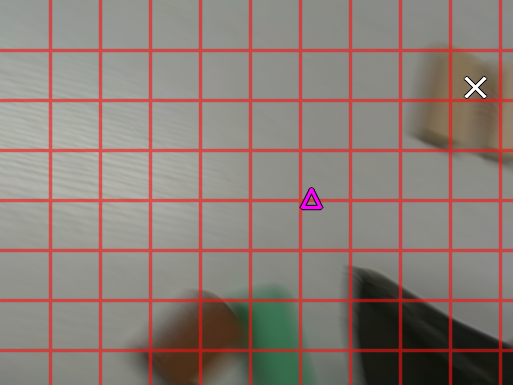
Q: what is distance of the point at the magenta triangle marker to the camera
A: 38.6 cm
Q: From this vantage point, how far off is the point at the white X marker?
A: 42.7 cm
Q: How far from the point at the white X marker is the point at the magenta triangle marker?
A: 13.3 cm
